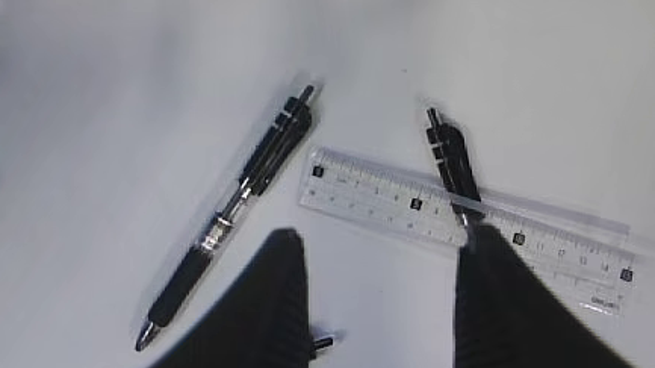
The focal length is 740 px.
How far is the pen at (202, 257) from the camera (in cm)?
34.9
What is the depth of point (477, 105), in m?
0.359
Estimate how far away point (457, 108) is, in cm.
35.9
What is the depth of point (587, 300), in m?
0.355
